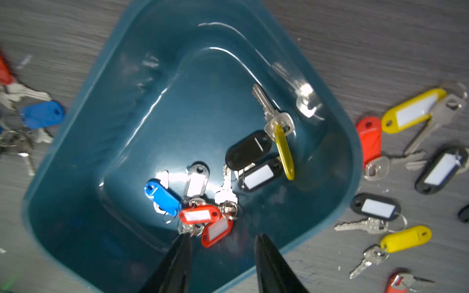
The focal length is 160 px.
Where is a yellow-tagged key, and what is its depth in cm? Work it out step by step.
Location: (414, 236)
Edges: (403, 230), (408, 248)
Span in the image = √((408 − 403)² + (248 − 230)²) = 19 px
Physical span ≈ 2.0 cm
Distance = focal length × physical span / span in the image = 160 × 2.0 / 19 = 16.8 cm
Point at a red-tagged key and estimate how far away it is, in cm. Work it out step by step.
Location: (218, 229)
Edges: (211, 223), (221, 238)
Span in the image = √((221 − 211)² + (238 − 223)²) = 18 px
Physical span ≈ 2.0 cm
Distance = focal length × physical span / span in the image = 160 × 2.0 / 18 = 17.8 cm
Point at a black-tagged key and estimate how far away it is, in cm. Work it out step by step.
Location: (253, 148)
Edges: (226, 165), (269, 137)
Span in the image = √((269 − 226)² + (165 − 137)²) = 51 px
Physical span ≈ 4.9 cm
Distance = focal length × physical span / span in the image = 160 × 4.9 / 51 = 15.4 cm
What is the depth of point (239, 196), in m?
0.183
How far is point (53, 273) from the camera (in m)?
0.267
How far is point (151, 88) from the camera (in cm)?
14.5
